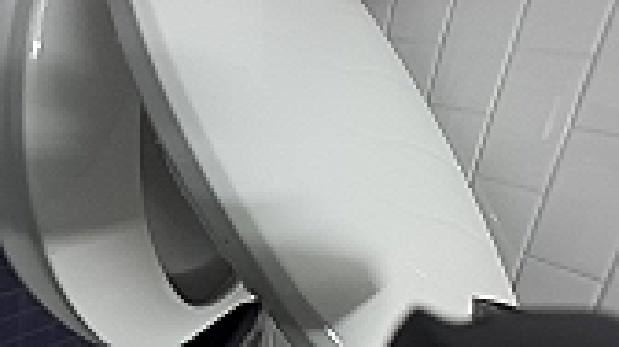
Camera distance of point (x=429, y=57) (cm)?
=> ~44.9 cm
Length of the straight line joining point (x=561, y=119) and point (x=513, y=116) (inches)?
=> ~1.9 in
